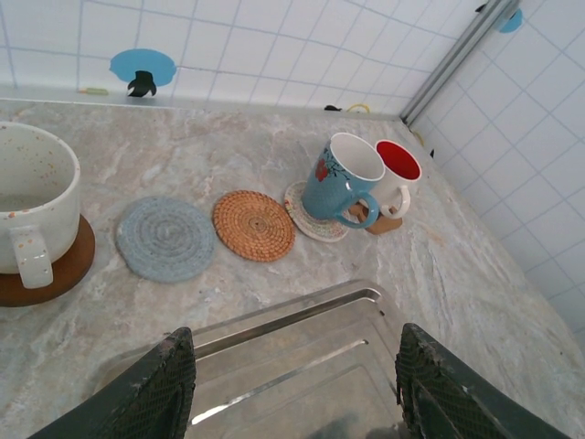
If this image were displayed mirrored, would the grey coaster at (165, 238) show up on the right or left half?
right
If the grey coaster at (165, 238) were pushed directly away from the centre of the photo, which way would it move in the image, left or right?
left
